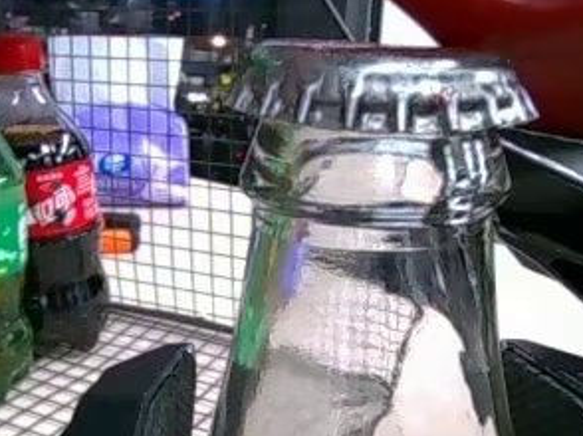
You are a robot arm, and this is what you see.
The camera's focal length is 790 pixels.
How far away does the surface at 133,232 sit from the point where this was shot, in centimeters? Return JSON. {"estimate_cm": 59.3}
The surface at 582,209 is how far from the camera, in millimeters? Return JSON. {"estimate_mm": 97}
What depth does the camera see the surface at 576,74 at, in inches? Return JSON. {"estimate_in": 3.4}
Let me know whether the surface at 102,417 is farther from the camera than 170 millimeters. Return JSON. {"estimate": false}
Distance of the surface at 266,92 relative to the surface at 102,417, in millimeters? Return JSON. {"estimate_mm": 39}
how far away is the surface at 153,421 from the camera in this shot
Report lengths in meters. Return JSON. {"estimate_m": 0.086}
